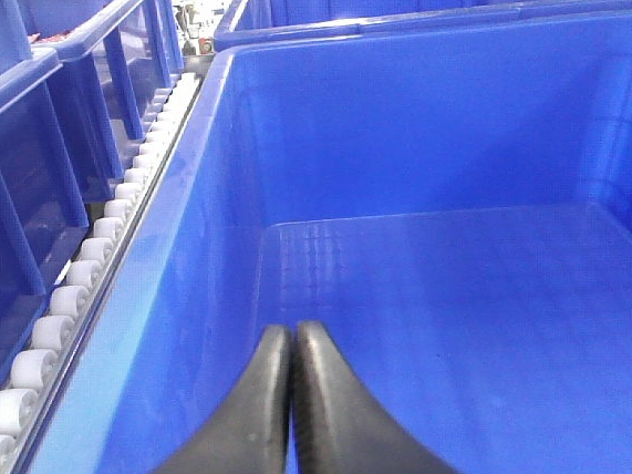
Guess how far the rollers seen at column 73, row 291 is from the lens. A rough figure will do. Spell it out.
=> Forty-four centimetres.
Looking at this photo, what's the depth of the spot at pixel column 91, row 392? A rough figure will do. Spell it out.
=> Fourteen centimetres.
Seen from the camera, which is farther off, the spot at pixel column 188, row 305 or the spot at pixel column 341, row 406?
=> The spot at pixel column 188, row 305.
